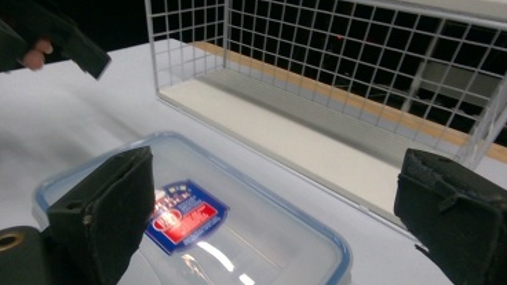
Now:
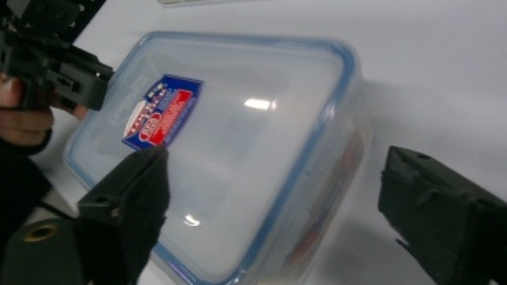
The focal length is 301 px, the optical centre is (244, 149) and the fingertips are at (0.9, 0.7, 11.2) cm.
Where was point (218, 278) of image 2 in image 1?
out of view
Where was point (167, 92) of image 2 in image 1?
[190, 198]
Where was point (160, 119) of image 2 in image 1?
[180, 218]
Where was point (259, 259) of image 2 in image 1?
out of view
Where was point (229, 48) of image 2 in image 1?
[251, 192]
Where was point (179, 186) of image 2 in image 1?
out of view
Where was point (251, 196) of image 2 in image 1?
out of view
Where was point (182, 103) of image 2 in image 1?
[206, 216]
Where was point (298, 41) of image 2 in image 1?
[308, 219]
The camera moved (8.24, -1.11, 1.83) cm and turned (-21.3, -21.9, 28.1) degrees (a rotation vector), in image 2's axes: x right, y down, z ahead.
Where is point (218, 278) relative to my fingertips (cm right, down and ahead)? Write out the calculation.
Match in image 1: out of view, so can't triangulate
Estimated depth ≈ 11.3 cm
Right of the camera = (x - centre x) · depth / focal length = (218 - 244) · 11.3 / 301 = -1.0 cm
Down from the camera = (y - centre y) · depth / focal length = (278 - 149) · 11.3 / 301 = 4.8 cm
Offset = (right, down, depth) - fingertips = (-1.0, 4.8, 11.3) - (0.9, 0.7, 11.2) = (-1.9, 4.1, 0.1) cm
Between the fingers? no
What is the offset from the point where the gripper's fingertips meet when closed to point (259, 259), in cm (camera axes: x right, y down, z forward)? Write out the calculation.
Match in image 1: out of view, so can't triangulate
Estimated depth ≈ 11.2 cm
Right of the camera = (x - centre x) · depth / focal length = (259 - 244) · 11.2 / 301 = 0.6 cm
Down from the camera = (y - centre y) · depth / focal length = (259 - 149) · 11.2 / 301 = 4.1 cm
Offset = (right, down, depth) - fingertips = (0.6, 4.1, 11.2) - (0.9, 0.7, 11.2) = (-0.3, 3.4, 0.0) cm
Between the fingers? no
